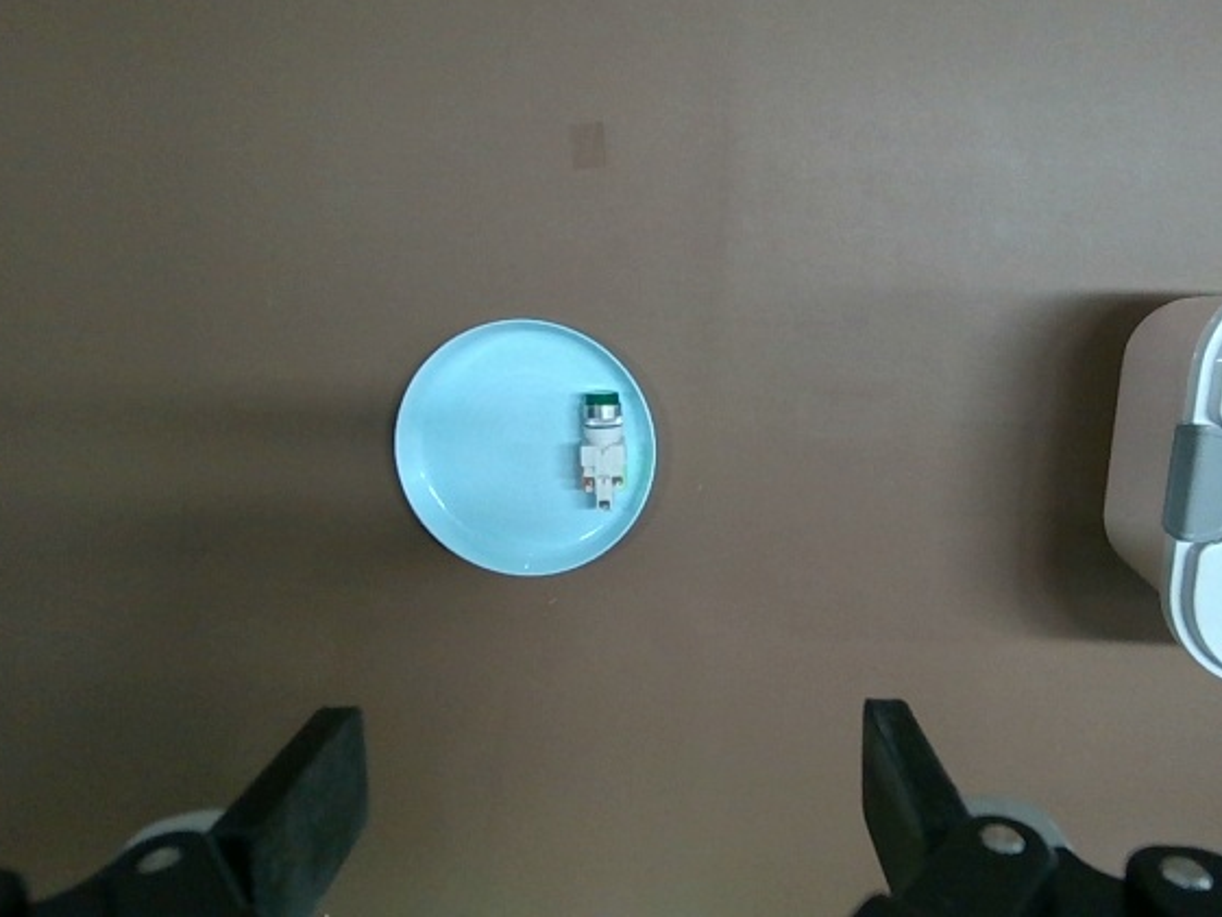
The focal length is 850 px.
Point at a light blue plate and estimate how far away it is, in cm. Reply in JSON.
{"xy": [486, 436], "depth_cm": 60.9}
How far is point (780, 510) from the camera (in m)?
0.619
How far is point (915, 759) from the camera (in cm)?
12.5
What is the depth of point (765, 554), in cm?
62.4
